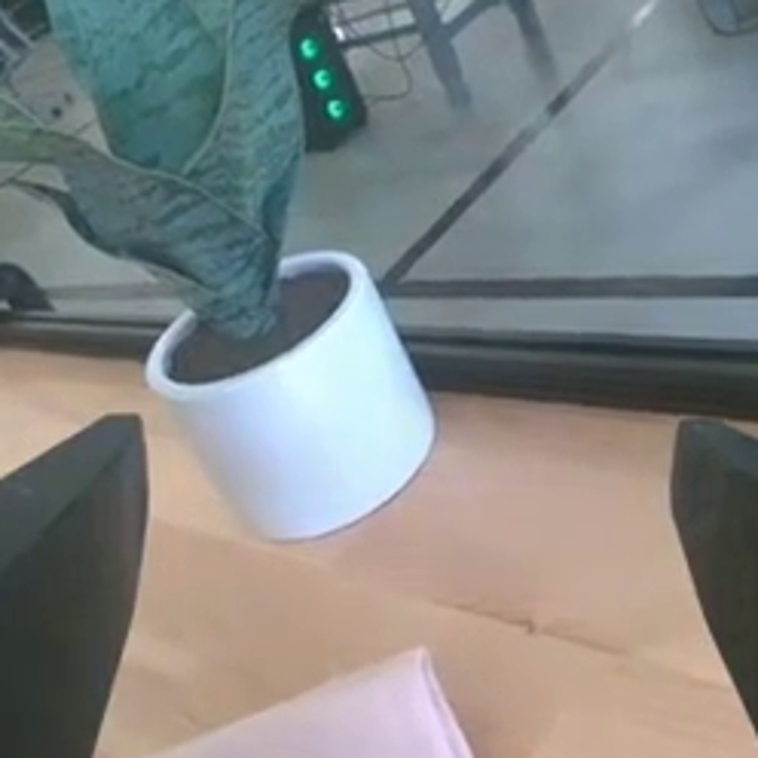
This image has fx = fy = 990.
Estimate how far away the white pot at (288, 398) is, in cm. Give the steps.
Actual span ≈ 8.8 cm
Edge pixels: (198, 457), (403, 346)
Span in the image = sqrt((403 - 198)^2 + (457 - 346)^2) = 233 px
Depth = focal length * actual span / span in the image = 990 * 8.8 / 233 = 37.4 cm
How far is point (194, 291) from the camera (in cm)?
36.9
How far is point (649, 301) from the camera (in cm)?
200.4
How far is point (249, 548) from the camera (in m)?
0.385
